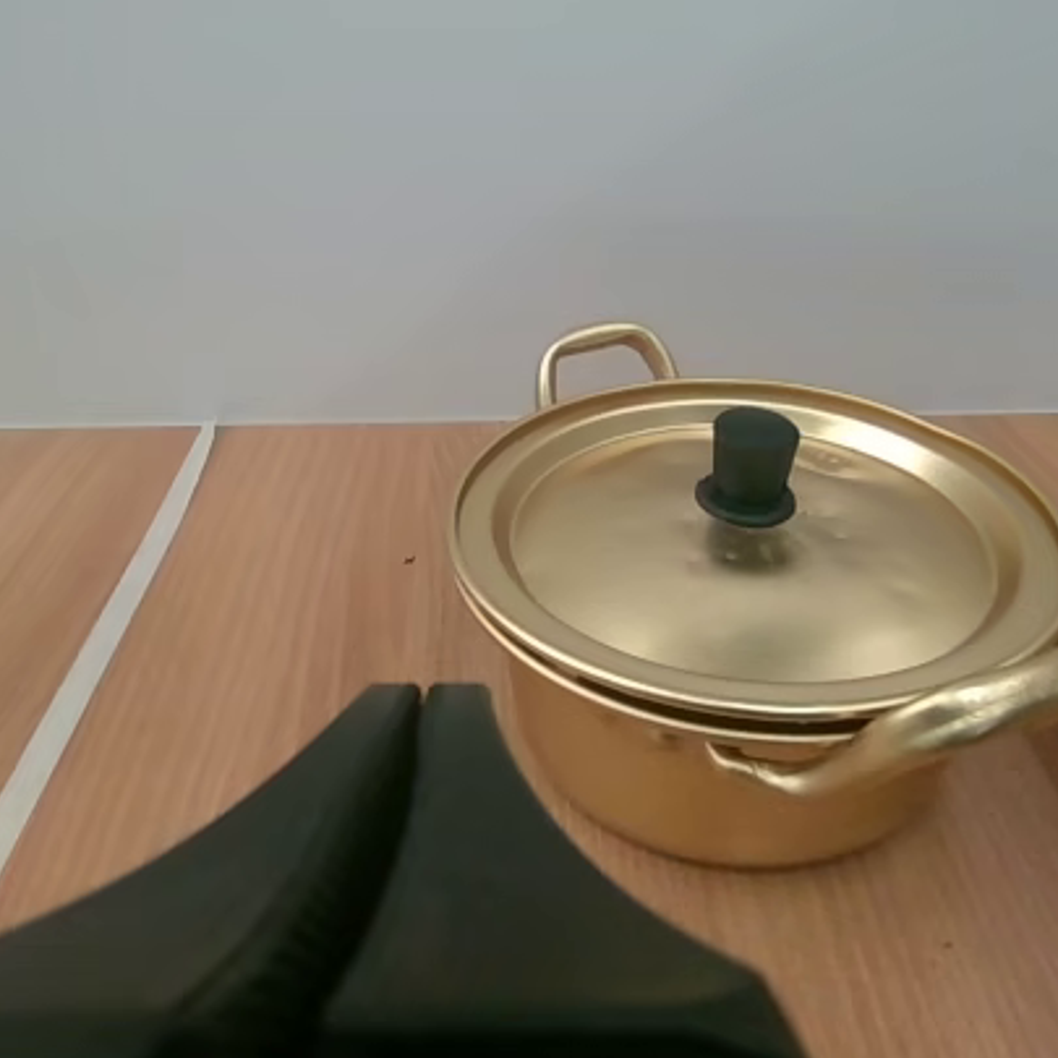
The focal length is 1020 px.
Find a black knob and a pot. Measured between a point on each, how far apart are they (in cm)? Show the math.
Black knob: pixel (743, 461), depth ~ 26.8 cm
Pot: pixel (727, 771), depth ~ 23.0 cm
Offset in the image plane ~ 7.2 cm
Depth offset = 26.8 - 23.0 = 3.8 cm
Total distance = sqrt(offset in the image plane**2 + depth offset**2) = sqrt(7.2**2 + 3.8**2) = 8.1 cm
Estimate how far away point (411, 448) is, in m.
0.47
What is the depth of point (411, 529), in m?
0.41
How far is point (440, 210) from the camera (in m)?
0.44
